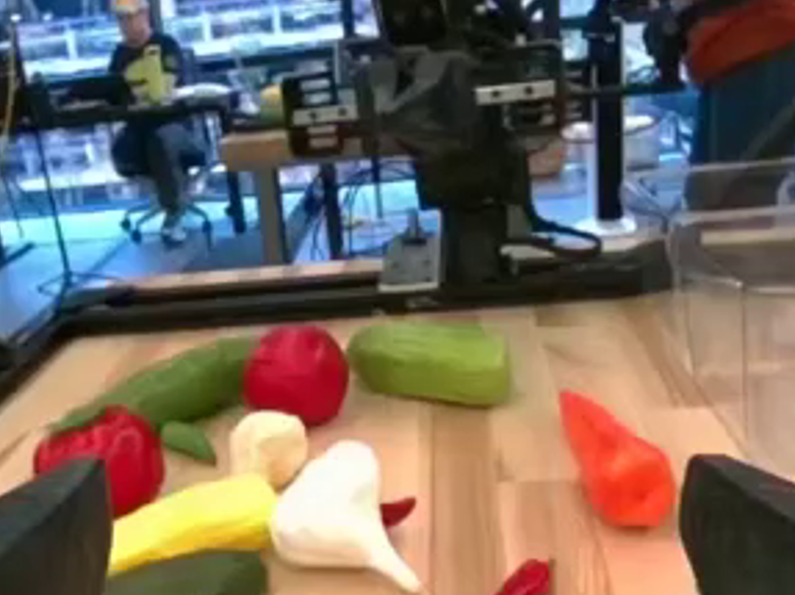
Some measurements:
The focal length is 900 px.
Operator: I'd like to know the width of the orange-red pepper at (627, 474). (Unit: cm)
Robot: 3.6 cm
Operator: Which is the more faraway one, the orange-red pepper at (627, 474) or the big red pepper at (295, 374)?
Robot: the big red pepper
